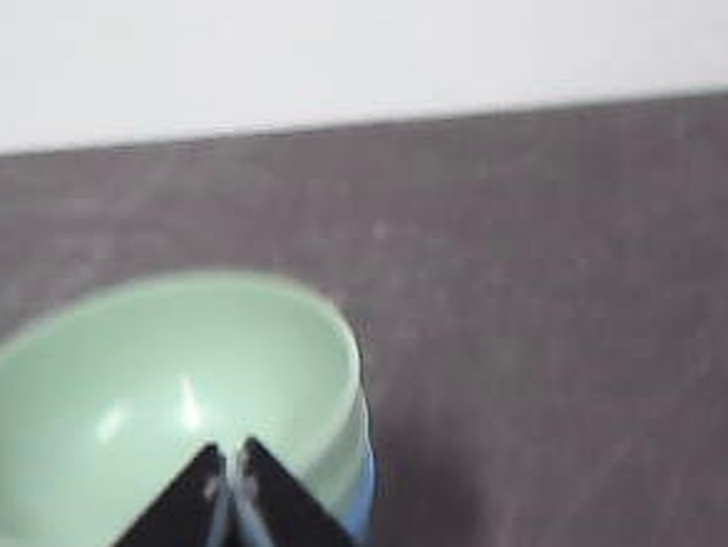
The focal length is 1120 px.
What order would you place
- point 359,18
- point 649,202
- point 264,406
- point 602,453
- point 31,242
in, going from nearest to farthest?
point 264,406 < point 602,453 < point 649,202 < point 31,242 < point 359,18

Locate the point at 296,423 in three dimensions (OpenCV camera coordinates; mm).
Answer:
(-22, 50, 371)

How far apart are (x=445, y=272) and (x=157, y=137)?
1.054 ft

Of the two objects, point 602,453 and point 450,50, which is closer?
point 602,453

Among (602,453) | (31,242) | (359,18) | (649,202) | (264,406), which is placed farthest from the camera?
(359,18)

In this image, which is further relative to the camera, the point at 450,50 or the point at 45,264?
the point at 450,50

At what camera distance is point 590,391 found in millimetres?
467

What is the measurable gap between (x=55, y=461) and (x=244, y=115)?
1.498ft

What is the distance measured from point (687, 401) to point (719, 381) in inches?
0.76

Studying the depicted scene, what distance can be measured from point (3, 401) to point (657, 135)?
0.471m

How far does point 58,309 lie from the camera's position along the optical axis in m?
0.585

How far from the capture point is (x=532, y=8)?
0.746 metres

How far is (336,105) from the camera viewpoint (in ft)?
2.587

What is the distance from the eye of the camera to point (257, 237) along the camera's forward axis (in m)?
0.637

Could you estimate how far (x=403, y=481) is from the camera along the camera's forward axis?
426 mm

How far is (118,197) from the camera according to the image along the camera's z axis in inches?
28.41

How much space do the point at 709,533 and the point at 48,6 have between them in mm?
576

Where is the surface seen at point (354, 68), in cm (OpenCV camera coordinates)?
(-0.7, -14.2, 77.4)

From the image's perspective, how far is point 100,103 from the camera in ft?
2.624

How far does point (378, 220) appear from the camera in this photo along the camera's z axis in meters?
0.639

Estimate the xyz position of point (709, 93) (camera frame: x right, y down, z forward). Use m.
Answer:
(0.223, -0.118, 0.762)

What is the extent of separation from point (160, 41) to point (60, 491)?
1.534 feet
